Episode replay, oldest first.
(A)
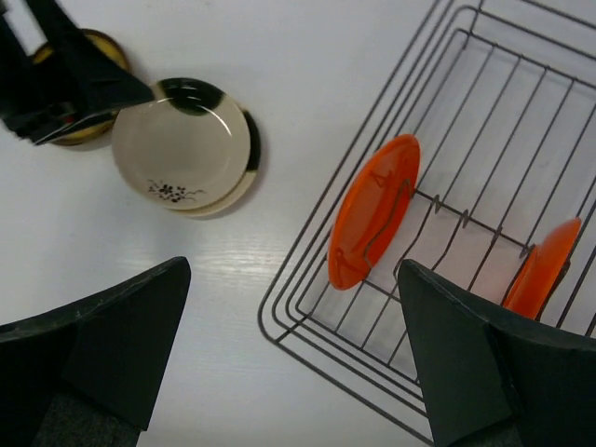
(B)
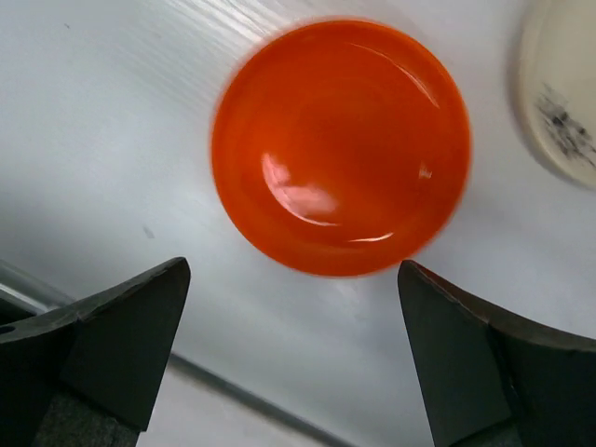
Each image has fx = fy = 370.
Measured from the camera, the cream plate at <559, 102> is 210 millimeters away.
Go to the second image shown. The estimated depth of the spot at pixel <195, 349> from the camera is 279 millimeters.
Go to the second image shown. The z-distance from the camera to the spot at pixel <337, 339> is 271 millimeters.
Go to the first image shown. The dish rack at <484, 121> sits 405 millimeters from the camera.
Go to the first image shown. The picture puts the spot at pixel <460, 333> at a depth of 90 millimeters.
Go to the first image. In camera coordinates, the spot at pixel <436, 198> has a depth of 392 millimeters.
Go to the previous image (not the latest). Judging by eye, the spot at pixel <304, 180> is 417 millimeters from the camera.
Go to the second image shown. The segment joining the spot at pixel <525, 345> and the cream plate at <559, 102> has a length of 204 millimeters.
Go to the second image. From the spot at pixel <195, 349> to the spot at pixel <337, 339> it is 109 millimeters.
